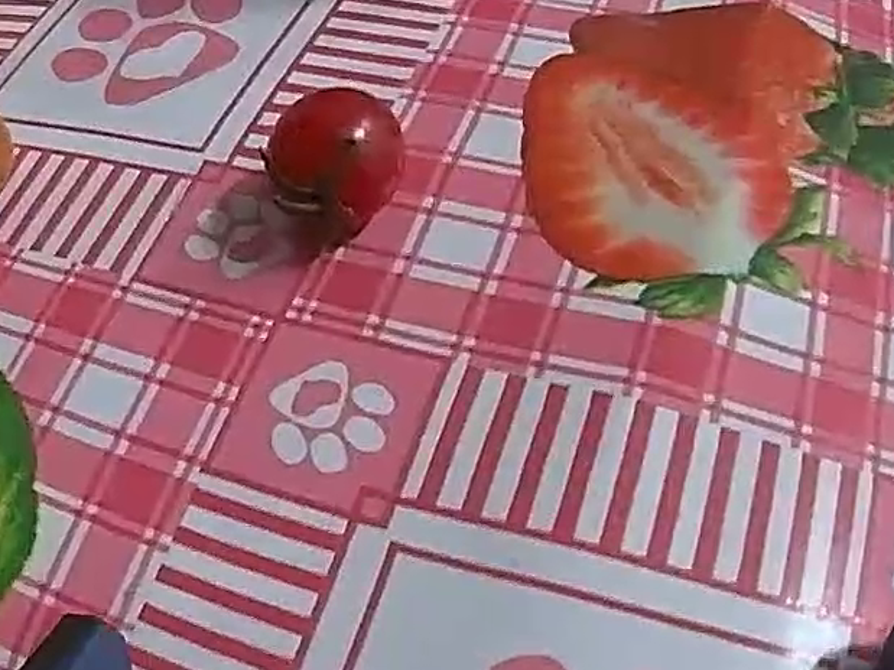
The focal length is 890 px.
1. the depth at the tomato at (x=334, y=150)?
Looks like 13.7cm.
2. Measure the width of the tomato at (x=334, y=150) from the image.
Somewhere near 2.3cm.
